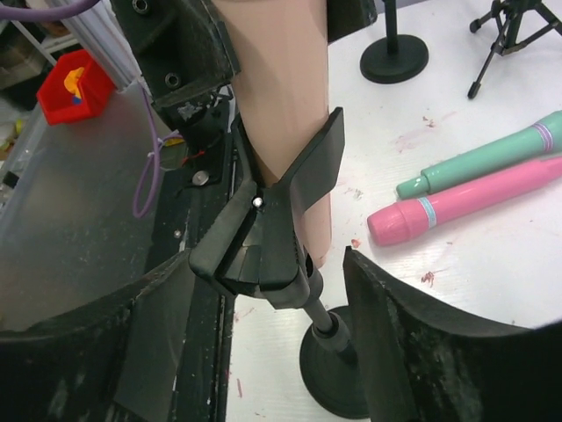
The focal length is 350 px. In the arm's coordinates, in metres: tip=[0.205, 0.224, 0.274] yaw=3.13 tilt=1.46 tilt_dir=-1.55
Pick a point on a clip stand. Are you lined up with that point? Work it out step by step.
Clip stand: at (250, 254)
Where the gripper would land, going straight down: (269, 258)
Error right in the image: about 0.003 m
Error up in the image: about -0.013 m
Image right, in the arm's axes = (cos(yaw), sin(yaw)) = (cos(3.13), sin(3.13)) = (-1.000, 0.012)
Image up, in the arm's axes = (-sin(yaw), cos(yaw)) = (-0.012, -1.000)
Move = error right * image right + error up * image up = 0.003 * (-1.000, 0.012) + (-0.013) * (-0.012, -1.000) = (-0.003, 0.013) m
New position = tip + move = (0.205, 0.224) + (-0.003, 0.013) = (0.202, 0.237) m
Length of the move = sqrt((-0.003)^2 + 0.013^2) = 0.013 m
Lined up (within 0.02 m)? 0.013 < 0.02, so yes
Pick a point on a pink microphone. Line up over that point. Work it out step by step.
Pink microphone: at (405, 220)
Where the gripper would land, going straight down: (269, 258)
Error right in the image: about 0.084 m
Error up in the image: about 0.137 m
Image right, in the arm's axes = (cos(yaw), sin(yaw)) = (cos(3.13), sin(3.13)) = (-1.000, 0.012)
Image up, in the arm's axes = (-sin(yaw), cos(yaw)) = (-0.012, -1.000)
Move = error right * image right + error up * image up = 0.084 * (-1.000, 0.012) + 0.137 * (-0.012, -1.000) = (-0.086, -0.136) m
New position = tip + move = (0.205, 0.224) + (-0.086, -0.136) = (0.119, 0.088) m
Length of the move = sqrt((-0.086)^2 + (-0.136)^2) = 0.161 m
Already lined up (within 0.02 m)? 0.161 >= 0.02, so no
